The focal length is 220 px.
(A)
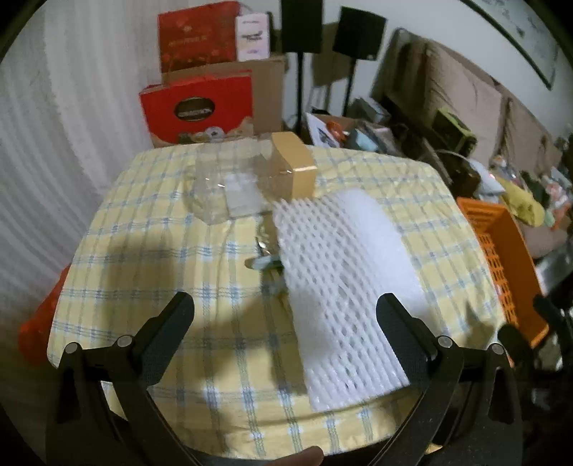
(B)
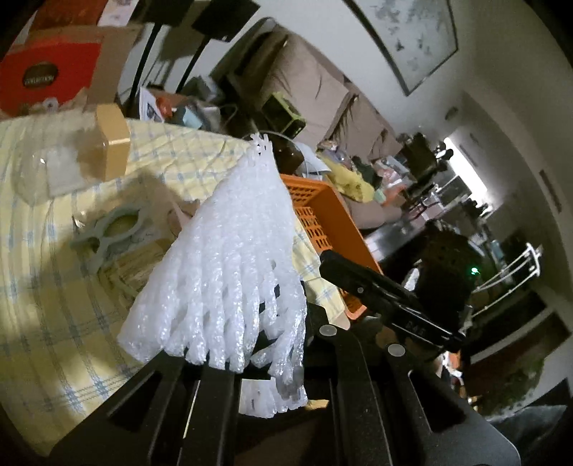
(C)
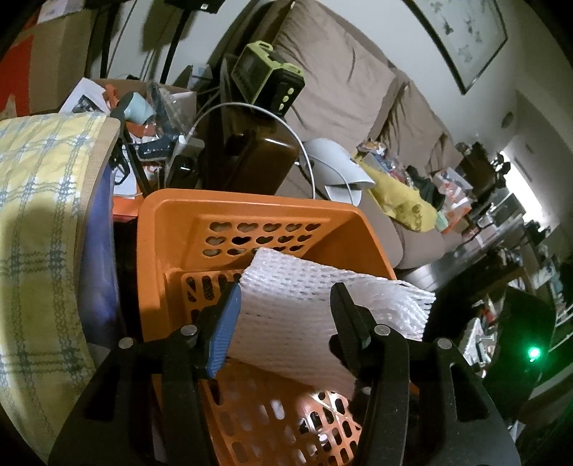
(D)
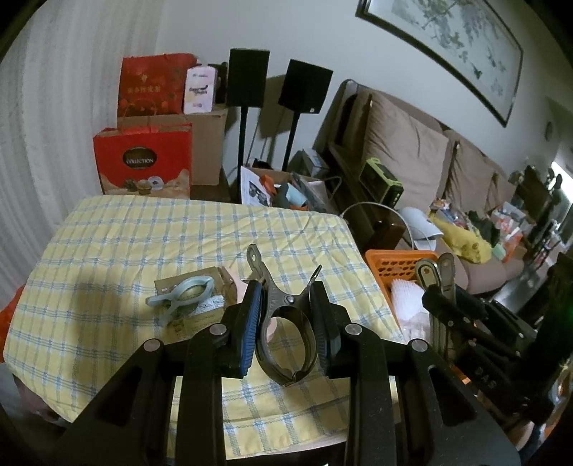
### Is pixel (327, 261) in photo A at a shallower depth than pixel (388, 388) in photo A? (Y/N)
N

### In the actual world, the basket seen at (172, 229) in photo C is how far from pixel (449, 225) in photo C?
I get 52.4 inches.

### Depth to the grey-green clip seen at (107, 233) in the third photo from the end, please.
The depth is 6.3 inches.

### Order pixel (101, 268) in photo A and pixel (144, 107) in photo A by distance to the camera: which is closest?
pixel (101, 268) in photo A

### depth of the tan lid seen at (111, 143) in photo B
Depth: 5.9 inches.

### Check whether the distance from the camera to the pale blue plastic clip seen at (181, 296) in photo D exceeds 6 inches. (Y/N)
Y

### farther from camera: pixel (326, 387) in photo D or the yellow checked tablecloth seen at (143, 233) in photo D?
The more distant is the yellow checked tablecloth seen at (143, 233) in photo D.

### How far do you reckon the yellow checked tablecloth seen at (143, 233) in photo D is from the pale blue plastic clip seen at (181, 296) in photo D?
roughly 5.7 inches

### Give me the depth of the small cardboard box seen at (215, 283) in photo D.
10.8 inches.

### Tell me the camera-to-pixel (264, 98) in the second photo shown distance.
It's about 31.5 inches away.

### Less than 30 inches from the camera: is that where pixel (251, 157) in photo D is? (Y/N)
N

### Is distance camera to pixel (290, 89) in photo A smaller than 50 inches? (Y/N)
Y

